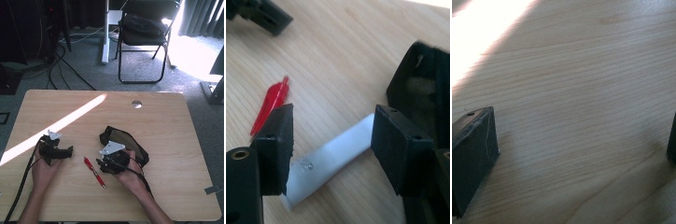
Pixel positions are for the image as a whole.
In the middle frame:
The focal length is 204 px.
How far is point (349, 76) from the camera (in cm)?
19.5
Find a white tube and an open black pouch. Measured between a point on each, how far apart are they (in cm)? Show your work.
White tube: pixel (335, 154), depth ≈ 13.6 cm
Open black pouch: pixel (438, 88), depth ≈ 10.7 cm
Difference across the image ≈ 6.6 cm
Depth difference = 13.6 - 10.7 = 2.9 cm
Distance = √(difference across the image² + depth difference²) = √(6.6² + 2.9²) = 7.2 cm
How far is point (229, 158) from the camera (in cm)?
6.7
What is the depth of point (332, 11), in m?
0.242
